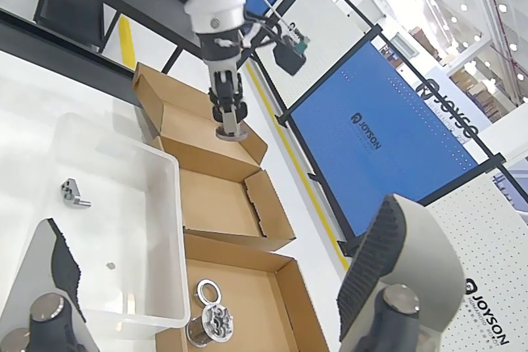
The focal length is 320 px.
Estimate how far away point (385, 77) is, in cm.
321.0
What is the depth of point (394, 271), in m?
0.077
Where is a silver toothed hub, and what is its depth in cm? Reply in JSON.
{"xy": [213, 324], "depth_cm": 45.6}
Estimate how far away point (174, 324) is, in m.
0.399
